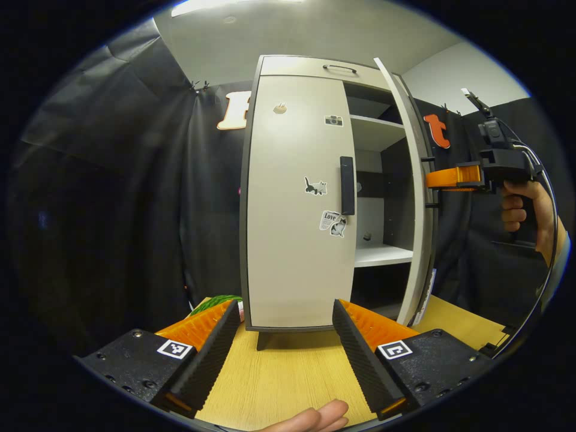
Q: As seen in the photo, which lies farther from the camera: the shoe cabinet at x=299, y=204 or the spot at pixel x=387, y=159? Answer in JSON.
A: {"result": "spot at pixel x=387, y=159"}
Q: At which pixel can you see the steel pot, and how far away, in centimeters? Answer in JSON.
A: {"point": null, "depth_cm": null}
